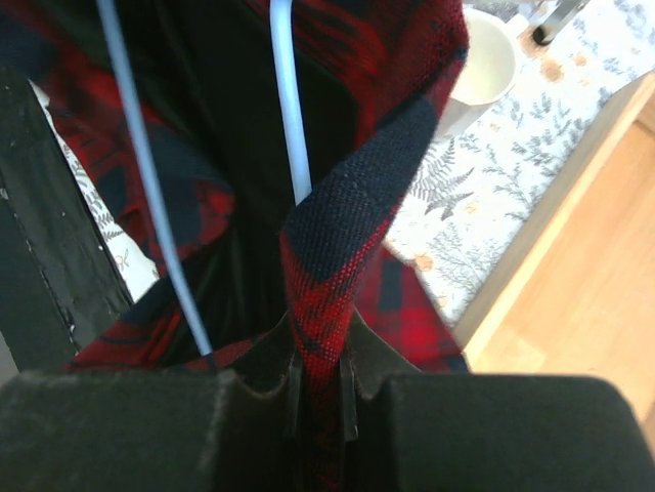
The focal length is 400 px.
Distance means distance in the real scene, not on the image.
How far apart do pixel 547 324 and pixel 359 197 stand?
41.7cm

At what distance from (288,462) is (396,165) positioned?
5.8 centimetres

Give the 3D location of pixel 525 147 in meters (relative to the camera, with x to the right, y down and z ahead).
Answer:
(0.220, -0.115, 0.445)

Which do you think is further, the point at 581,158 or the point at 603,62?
the point at 603,62

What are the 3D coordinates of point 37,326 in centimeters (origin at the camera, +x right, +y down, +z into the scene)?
(-28.4, 7.4, 38.8)

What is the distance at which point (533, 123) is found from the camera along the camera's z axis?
44.8 centimetres

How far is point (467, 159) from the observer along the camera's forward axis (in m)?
0.438

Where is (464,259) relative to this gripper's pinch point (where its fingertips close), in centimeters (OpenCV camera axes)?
(14.6, -0.9, 27.7)

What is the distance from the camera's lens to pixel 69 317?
39.2 centimetres

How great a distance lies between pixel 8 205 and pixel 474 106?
1.478 ft

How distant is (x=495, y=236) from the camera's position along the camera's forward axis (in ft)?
1.415

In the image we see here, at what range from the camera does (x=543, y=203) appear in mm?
425

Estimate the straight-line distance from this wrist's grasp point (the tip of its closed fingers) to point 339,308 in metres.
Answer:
0.062

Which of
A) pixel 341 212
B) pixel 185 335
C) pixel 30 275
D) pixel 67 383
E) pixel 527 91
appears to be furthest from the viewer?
pixel 527 91

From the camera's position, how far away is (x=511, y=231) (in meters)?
0.433

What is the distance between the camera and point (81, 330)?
0.392 m

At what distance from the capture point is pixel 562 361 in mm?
418

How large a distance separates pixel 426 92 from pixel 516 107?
432 millimetres

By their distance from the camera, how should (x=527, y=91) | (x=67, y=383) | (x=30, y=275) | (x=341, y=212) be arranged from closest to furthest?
(x=67, y=383)
(x=341, y=212)
(x=30, y=275)
(x=527, y=91)

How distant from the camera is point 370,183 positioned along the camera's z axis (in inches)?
3.17

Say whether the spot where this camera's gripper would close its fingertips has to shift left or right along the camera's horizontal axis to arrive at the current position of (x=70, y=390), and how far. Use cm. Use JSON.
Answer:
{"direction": "left", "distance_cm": 2.0}

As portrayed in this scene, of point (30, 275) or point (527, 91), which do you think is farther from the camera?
point (527, 91)

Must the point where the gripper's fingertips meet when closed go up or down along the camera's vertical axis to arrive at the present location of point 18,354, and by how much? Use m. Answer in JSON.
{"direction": "down", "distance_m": 0.081}

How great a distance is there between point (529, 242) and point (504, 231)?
0.043m

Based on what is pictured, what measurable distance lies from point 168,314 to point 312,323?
0.418 ft

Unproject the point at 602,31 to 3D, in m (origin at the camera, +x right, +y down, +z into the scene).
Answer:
(0.323, -0.257, 0.467)

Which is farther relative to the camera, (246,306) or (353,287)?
(246,306)
